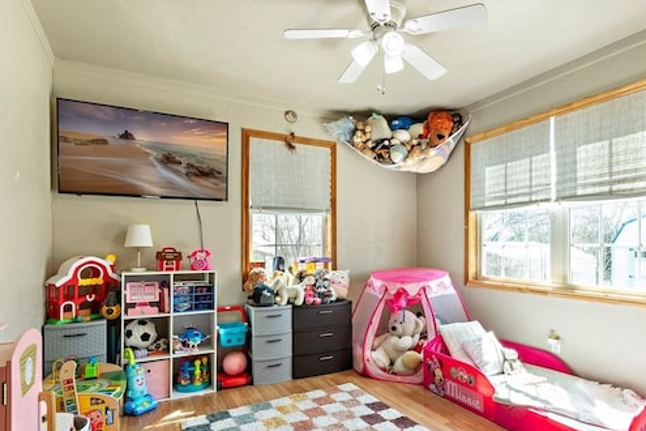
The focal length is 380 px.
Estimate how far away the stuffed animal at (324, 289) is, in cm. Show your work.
Opposite edges: (316, 273), (331, 302)
Real span ~ 31.8 cm
Span in the image = sqrt((331 - 316)**2 + (302 - 273)**2) = 33 px
Depth = focal length * real span / span in the image = 380 * 31.8 / 33 = 366.2 cm
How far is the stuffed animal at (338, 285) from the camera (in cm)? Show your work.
Opposite edges: (339, 269), (339, 298)
Real span ~ 29.0 cm
Span in the image = 298 - 269 = 29 px
Depth = focal length * real span / span in the image = 380 * 29.0 / 29 = 380.0 cm
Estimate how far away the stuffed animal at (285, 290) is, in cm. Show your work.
Opposite edges: (269, 286), (303, 286)
Real span ~ 31.4 cm
Span in the image = 303 - 269 = 34 px
Depth = focal length * real span / span in the image = 380 * 31.4 / 34 = 350.9 cm
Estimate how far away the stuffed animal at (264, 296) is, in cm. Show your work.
Opposite edges: (248, 296), (275, 296)
Real span ~ 24.4 cm
Span in the image = 275 - 248 = 27 px
Depth = focal length * real span / span in the image = 380 * 24.4 / 27 = 343.4 cm
